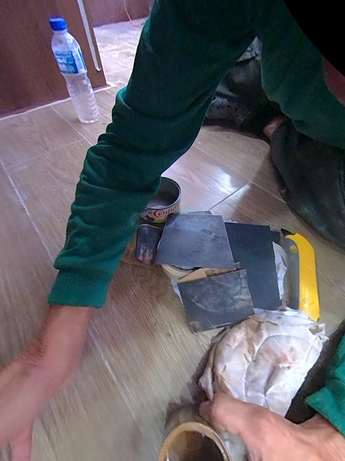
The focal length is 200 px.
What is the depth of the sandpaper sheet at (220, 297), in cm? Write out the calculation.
Edges: (184, 309), (250, 294)
Physical size: about 8.9 cm
Apparent size = sqrt((250 - 184)^2 + (309 - 294)^2) = 68 px
Depth = focal length * physical size / apparent size = 200 * 8.9 / 68 = 26.2 cm
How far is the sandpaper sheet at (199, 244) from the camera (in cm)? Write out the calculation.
Edges: (154, 259), (233, 259)
Physical size: about 12.4 cm
Apparent size = 233 - 154 = 79 px
Depth = focal length * physical size / apparent size = 200 * 12.4 / 79 = 31.4 cm
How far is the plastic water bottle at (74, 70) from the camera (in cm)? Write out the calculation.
Edges: (55, 16), (91, 123)
Physical size: about 29.1 cm
Apparent size = sqrt((91 - 55)^2 + (123 - 16)^2) = 113 px
Depth = focal length * physical size / apparent size = 200 * 29.1 / 113 = 51.5 cm
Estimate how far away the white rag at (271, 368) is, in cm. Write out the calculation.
Edges: (290, 309), (237, 399)
Physical size: about 11.9 cm
Apparent size = sqrt((290 - 237)^2 + (399 - 309)^2) = 104 px
Depth = focal length * physical size / apparent size = 200 * 11.9 / 104 = 22.9 cm
